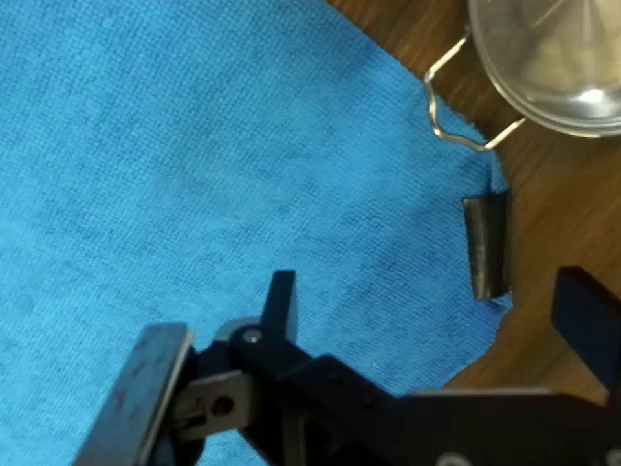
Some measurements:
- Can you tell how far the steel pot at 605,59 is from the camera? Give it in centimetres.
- It's 16 cm away.
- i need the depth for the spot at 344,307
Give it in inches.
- Estimated at 9 in.
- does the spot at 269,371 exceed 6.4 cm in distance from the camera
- Yes
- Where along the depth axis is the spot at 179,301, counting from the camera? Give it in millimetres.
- Looks like 222 mm.
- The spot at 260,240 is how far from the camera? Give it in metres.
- It's roughly 0.21 m from the lens.
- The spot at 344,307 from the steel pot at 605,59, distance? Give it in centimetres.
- Just about 14 cm.
